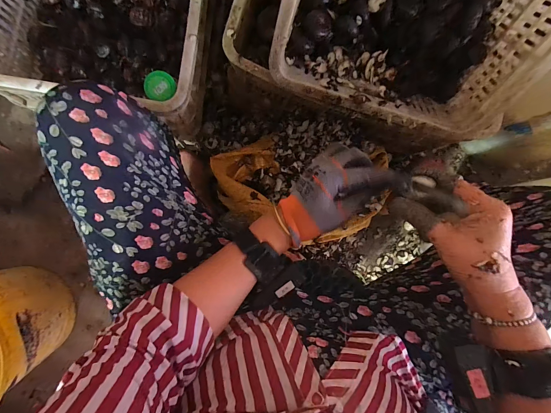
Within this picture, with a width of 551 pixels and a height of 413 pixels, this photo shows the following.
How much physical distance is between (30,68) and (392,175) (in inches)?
26.41

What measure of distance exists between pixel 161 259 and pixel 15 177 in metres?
0.644

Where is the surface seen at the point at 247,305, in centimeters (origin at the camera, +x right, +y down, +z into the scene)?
(-3.6, 12.5, 33.4)

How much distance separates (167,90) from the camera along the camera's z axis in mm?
418

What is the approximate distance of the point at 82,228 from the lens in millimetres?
264

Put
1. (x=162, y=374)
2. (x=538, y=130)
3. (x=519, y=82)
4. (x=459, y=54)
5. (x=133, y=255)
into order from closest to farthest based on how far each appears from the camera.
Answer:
(x=162, y=374) → (x=133, y=255) → (x=519, y=82) → (x=459, y=54) → (x=538, y=130)

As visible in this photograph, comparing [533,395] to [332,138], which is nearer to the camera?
[533,395]

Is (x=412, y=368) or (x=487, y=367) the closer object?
(x=487, y=367)

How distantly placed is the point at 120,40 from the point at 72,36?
8.4 centimetres

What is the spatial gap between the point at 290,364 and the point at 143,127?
11.53 inches

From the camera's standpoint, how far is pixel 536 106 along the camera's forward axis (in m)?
0.560

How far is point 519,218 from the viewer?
34.1 centimetres

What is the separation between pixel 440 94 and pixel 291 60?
0.965 ft

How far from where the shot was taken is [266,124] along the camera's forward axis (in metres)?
0.653

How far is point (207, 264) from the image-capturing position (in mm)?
295

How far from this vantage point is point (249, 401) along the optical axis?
0.783 feet

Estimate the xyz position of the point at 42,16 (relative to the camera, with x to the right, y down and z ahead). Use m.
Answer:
(-0.435, -0.355, 0.488)

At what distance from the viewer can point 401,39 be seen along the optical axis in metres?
0.449

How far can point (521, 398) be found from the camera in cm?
23.7

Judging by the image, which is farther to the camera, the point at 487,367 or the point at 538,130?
the point at 538,130

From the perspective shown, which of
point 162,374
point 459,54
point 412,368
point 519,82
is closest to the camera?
point 162,374

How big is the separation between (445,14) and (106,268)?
603mm

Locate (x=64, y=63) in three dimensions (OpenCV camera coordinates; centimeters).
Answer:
(-39.7, -27.0, 49.3)
